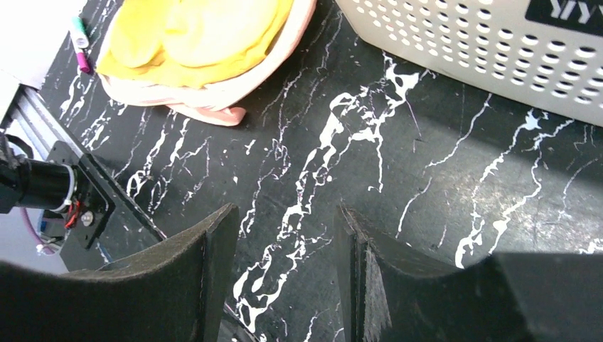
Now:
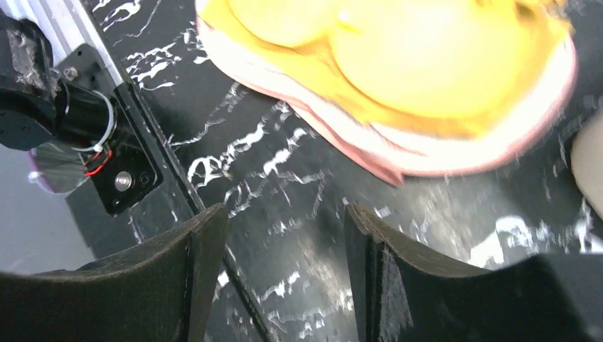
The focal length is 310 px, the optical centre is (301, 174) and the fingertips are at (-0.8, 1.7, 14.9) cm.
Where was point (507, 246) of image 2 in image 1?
[342, 116]
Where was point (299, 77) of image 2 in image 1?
[163, 81]
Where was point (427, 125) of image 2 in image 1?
[237, 66]
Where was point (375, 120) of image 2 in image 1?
[206, 83]
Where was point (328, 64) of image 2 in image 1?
[173, 62]
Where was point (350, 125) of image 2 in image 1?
[200, 93]
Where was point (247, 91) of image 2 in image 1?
[150, 114]
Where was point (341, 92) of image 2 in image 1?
[183, 75]
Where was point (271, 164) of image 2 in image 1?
[174, 153]
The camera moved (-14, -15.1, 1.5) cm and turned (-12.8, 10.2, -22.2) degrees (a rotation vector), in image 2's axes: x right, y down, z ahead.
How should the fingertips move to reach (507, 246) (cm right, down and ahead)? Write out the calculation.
Match in image 1: (342, 116)
Lens distortion: small
With the camera's turn undone = (342, 116) rotated by (12.8, -10.2, 22.2) degrees = (322, 54)
Shift in y = 54 - 246 = -192 px
Pixels from centre = 54 - 174 = -120 px
Depth = (focal length * move down - pixels from centre * move ahead) / shift = (310 * (-15.1) - (-120) * 1.5) / (-192) = (-4681 - (-180)) / (-192) = -4501 / (-192) = 23.4 cm
Right of the camera ~ 15.7 cm
Down from the camera ~ 5.6 cm
From the fingertips = (right, down, depth) - fingertips = (15.7, 5.6, 23.4) - (-0.8, 1.7, 14.9) = (16.5, 3.9, 8.5) cm
Is that point where the fingertips would close? no
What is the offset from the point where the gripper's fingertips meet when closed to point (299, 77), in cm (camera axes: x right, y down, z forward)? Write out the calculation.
Match in image 1: (163, 81)
Lens distortion: small
With the camera's turn undone = (163, 81) rotated by (12.8, -10.2, 22.2) degrees = (142, -85)
Shift in y = -85 - 77 = -162 px
Pixels from centre = -85 - 174 = -259 px
Depth = (focal length * move down - pixels from centre * move ahead) / shift = (310 * (-15.1) - (-259) * 1.5) / (-162) = (-4681 - (-388.5)) / (-162) = -4292.5 / (-162) = 26.5 cm
Right of the camera = (x - centre x) * depth / focal length = (299 - 301) * 26.5 / 310 = -0.2 cm
Down from the camera = (y - centre y) * depth / focal length = (77 - 174) * 26.5 / 310 = -8.3 cm
From the fingertips = (right, down, depth) - fingertips = (-0.2, -8.3, 26.5) - (-0.8, 1.7, 14.9) = (0.6, -10.0, 11.6) cm
Is that point where the fingertips would close? no
